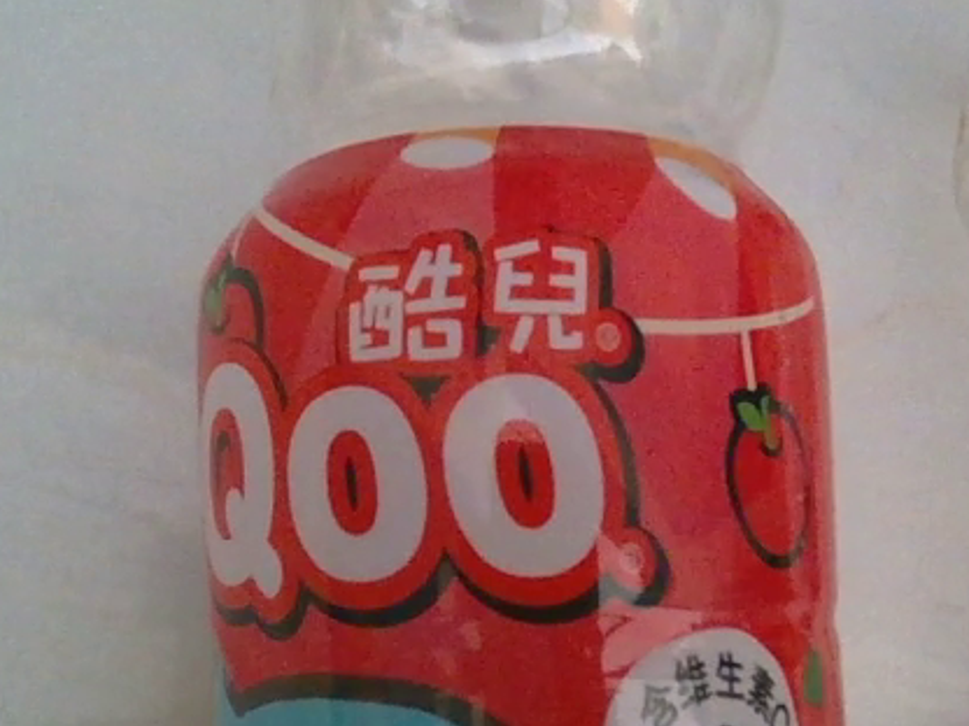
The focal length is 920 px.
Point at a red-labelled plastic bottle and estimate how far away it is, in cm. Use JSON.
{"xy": [515, 403], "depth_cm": 6.0}
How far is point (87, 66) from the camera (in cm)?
11.2
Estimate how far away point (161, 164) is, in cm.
11.3
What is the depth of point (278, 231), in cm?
6.8
